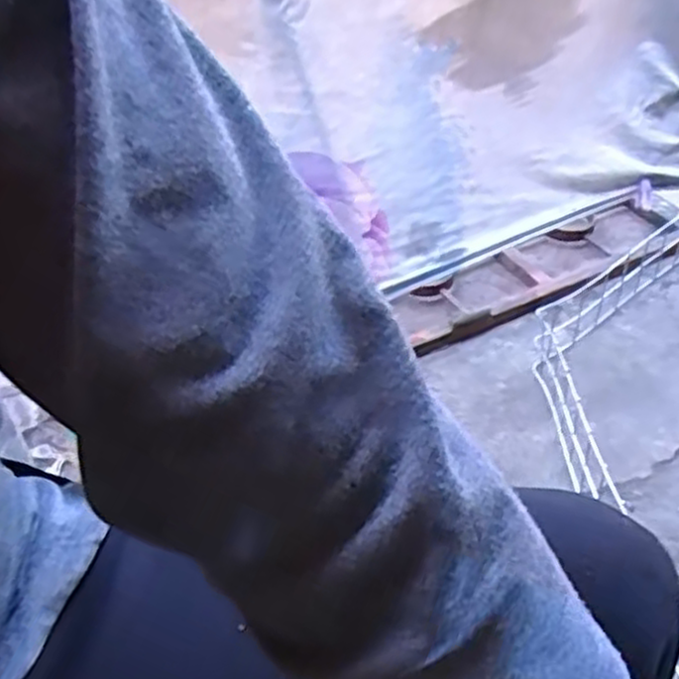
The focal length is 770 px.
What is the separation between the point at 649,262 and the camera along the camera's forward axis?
4.304 ft

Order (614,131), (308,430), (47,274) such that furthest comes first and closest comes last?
(614,131) > (308,430) > (47,274)

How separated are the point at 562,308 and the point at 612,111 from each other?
0.360m

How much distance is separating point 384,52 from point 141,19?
40.12 inches

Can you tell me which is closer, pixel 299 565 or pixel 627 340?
pixel 299 565

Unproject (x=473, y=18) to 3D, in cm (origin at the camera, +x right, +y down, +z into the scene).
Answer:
(22.3, -53.4, 130.7)

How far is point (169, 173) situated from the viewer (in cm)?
17.8

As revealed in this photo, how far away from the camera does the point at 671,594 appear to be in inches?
15.51

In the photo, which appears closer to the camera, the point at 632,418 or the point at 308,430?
the point at 308,430

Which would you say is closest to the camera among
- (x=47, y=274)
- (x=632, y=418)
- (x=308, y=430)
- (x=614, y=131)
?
(x=47, y=274)

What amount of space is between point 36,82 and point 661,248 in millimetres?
1336

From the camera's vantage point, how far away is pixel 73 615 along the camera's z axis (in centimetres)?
37.0

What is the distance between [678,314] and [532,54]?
493 mm

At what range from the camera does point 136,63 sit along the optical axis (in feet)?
0.593

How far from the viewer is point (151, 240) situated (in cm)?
17.4

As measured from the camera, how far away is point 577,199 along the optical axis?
131.3 centimetres

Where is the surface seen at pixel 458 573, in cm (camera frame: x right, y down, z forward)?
(3.1, 6.2, 20.1)

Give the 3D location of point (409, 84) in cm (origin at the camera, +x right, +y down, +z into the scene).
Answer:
(10.5, -37.7, 116.3)

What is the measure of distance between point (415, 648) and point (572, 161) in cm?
121.8

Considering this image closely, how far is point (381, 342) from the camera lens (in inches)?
8.08

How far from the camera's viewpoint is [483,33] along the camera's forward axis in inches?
51.97

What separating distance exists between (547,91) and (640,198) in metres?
0.249

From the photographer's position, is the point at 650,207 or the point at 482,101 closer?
the point at 482,101
